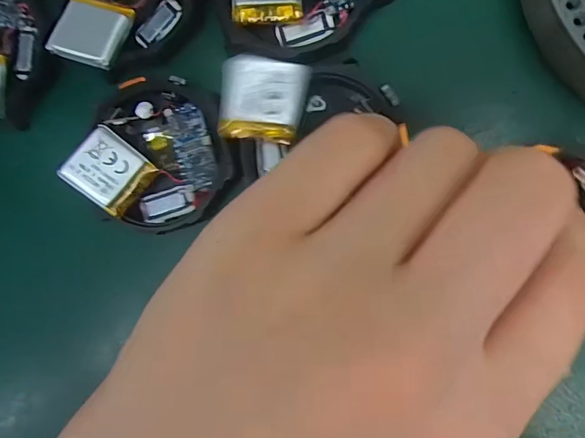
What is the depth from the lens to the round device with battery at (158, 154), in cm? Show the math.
Opposite edges: (204, 88), (114, 219)
Actual size across the view ≈ 5.0 cm
Size in the image = √((204 − 114)² + (219 − 88)²) = 159 px
Focal length ≈ 450 px
Depth = focal length × actual size / size in the image = 450 × 5.0 / 159 = 14.2 cm
